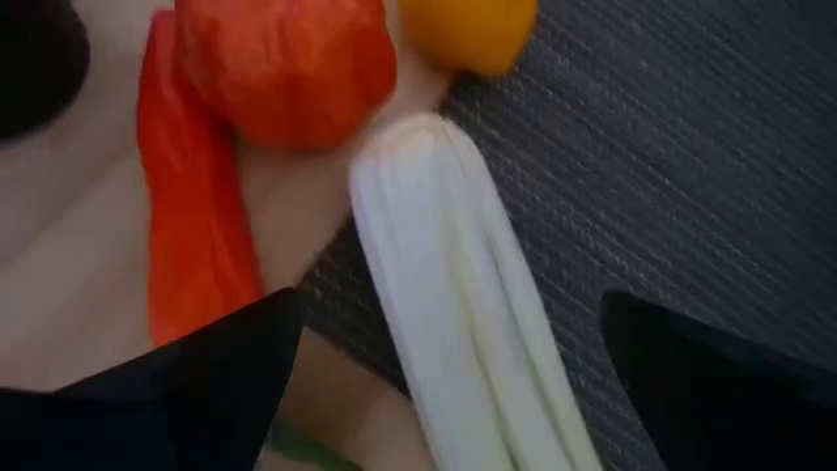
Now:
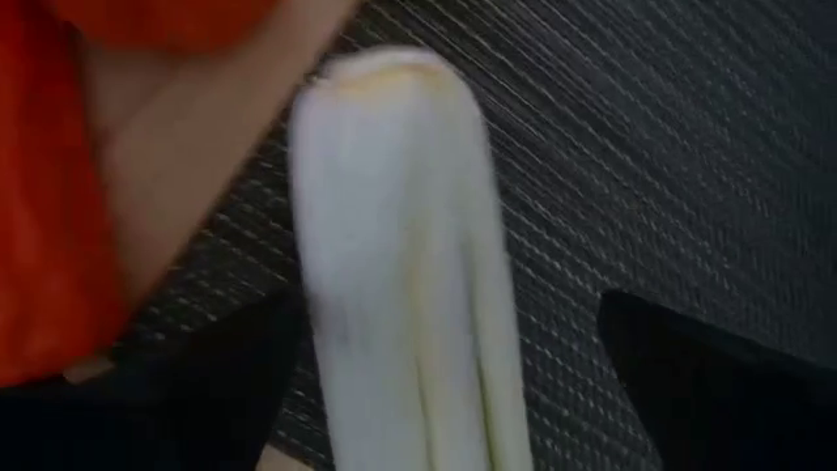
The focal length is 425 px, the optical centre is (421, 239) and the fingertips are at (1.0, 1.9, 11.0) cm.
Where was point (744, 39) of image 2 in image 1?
[749, 100]
